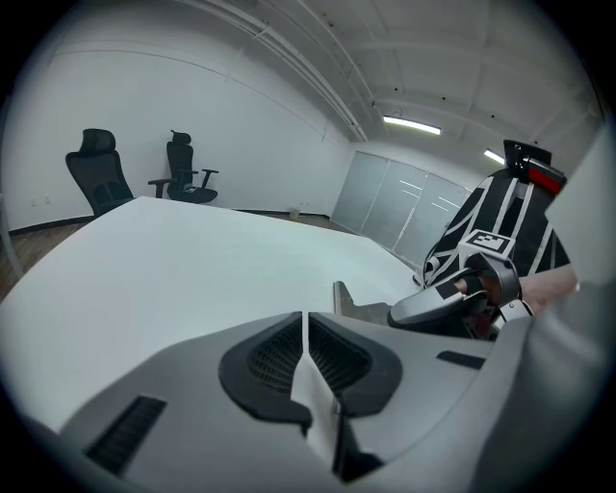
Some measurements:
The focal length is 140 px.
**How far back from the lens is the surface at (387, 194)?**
3.676 metres.

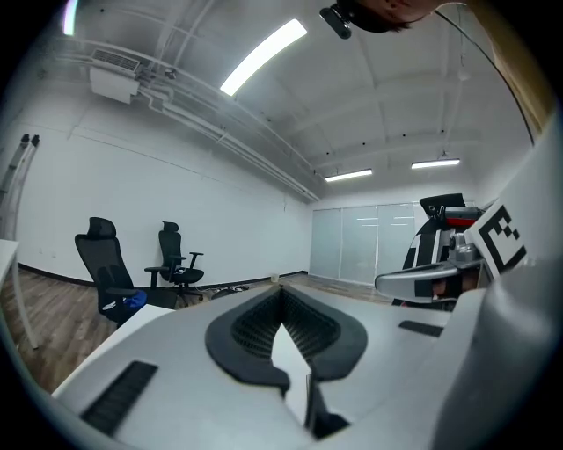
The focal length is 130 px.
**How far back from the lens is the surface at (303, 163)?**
3.947 metres.

